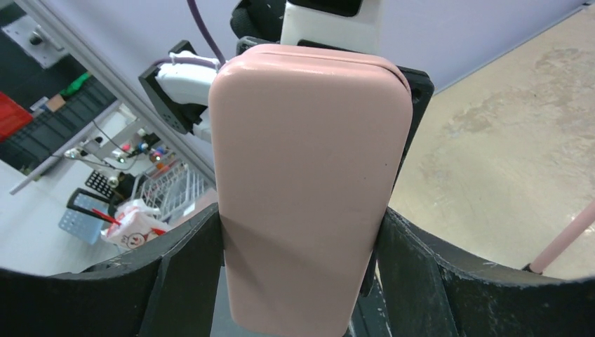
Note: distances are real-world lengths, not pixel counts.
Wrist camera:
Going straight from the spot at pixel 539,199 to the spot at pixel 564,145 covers 11.2 cm.
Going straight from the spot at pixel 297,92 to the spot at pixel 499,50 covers 86.3 cm.
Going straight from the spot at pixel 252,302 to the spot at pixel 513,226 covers 43.5 cm.
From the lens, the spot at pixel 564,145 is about 47.8 cm away.
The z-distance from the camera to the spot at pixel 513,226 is 43.7 cm.
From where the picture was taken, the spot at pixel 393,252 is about 11.5 cm away.
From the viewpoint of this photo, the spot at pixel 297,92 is 9.9 cm away.
